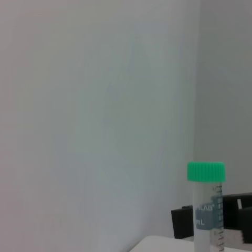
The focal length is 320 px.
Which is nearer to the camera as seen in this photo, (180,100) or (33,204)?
(33,204)

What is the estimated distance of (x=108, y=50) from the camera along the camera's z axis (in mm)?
533

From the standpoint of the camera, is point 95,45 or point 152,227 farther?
point 152,227

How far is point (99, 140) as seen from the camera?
0.524 metres

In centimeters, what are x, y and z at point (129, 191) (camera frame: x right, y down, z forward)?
(0.8, 12.6, 61.6)

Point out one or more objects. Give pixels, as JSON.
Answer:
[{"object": "tube", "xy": [207, 201]}]

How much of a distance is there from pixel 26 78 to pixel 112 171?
0.237 meters

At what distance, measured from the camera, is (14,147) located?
0.381m

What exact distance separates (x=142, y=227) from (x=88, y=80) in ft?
1.131

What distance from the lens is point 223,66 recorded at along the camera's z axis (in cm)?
85.2

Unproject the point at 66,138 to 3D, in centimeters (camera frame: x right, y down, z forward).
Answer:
(-8.5, 1.8, 45.6)

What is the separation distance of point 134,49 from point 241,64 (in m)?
0.366

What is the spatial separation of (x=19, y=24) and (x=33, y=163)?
169mm

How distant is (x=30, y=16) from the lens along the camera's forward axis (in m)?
0.392

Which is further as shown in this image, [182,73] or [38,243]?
[182,73]

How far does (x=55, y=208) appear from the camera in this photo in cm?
44.4

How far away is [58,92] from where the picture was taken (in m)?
0.438

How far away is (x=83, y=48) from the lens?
47.7 centimetres
